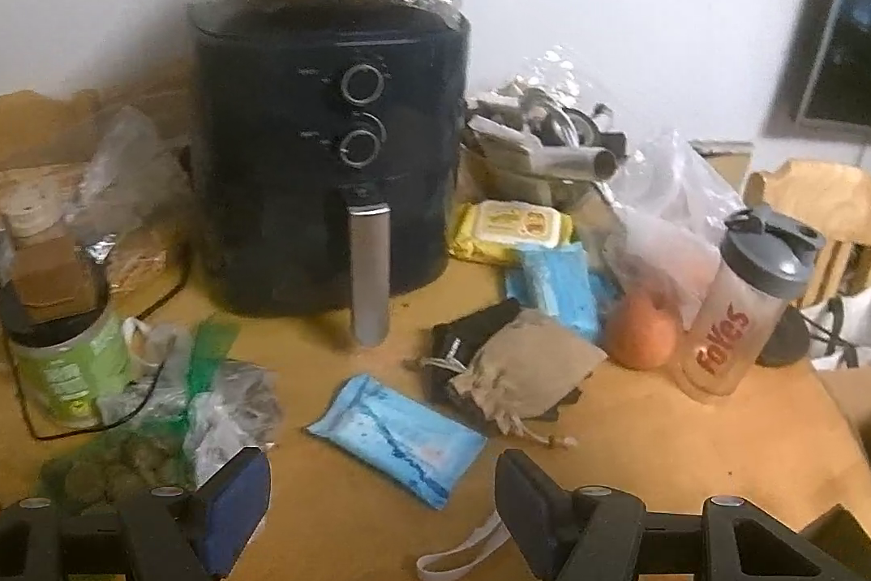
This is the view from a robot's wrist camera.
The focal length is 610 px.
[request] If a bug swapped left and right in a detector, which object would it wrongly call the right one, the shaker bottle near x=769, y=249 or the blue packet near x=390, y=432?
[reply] The blue packet.
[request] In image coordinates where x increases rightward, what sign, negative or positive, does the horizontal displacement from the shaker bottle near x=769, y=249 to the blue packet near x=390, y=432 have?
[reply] Negative.
